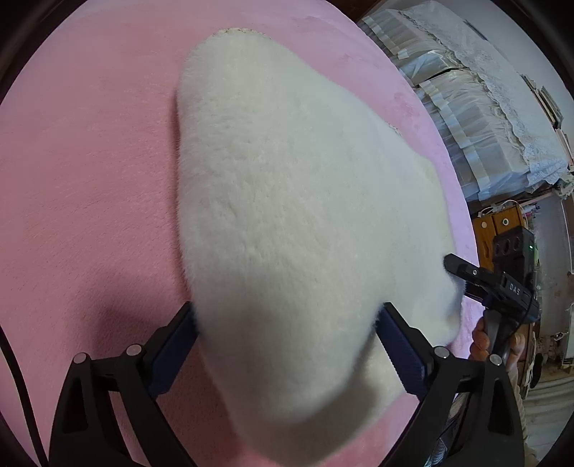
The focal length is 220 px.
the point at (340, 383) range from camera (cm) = 9.0
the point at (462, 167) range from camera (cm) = 78.3
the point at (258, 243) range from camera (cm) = 8.6
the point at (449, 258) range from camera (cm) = 18.0
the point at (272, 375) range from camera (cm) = 8.0
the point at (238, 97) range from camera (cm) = 9.8
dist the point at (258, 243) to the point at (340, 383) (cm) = 7.8
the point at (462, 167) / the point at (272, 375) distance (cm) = 121.0
